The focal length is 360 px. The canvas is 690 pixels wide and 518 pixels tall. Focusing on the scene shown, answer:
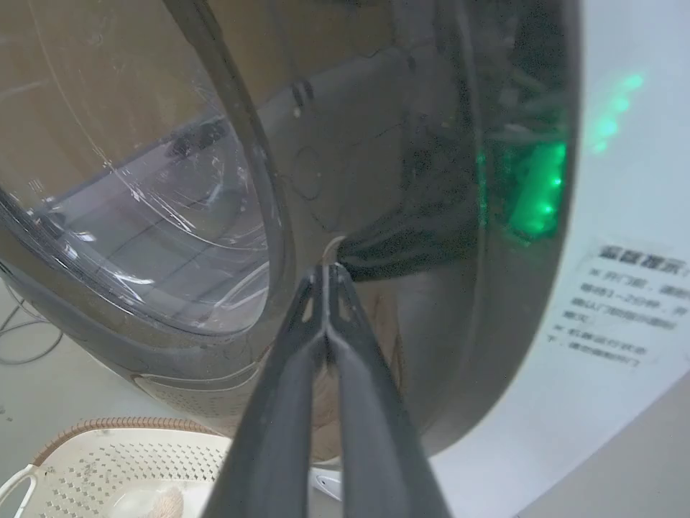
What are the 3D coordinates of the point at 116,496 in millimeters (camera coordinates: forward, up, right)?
(458, -334, -320)

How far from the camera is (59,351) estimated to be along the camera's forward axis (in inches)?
25.94

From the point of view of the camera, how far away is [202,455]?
0.435 metres

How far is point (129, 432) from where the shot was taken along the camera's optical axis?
40.8 cm

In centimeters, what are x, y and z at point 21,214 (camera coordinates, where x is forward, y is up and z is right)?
(29.3, 4.0, -29.5)

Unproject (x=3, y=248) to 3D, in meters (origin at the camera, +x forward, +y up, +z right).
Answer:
(0.292, 0.009, -0.312)

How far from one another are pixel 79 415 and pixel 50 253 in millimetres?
419

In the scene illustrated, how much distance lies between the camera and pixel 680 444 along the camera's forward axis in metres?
0.477

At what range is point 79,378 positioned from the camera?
2.012 ft

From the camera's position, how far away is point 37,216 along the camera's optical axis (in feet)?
0.980

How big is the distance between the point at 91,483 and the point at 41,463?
86 millimetres

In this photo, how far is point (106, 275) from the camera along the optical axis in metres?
0.311

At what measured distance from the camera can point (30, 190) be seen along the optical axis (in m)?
0.286

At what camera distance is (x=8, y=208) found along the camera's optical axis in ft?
0.943

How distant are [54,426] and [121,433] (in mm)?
269
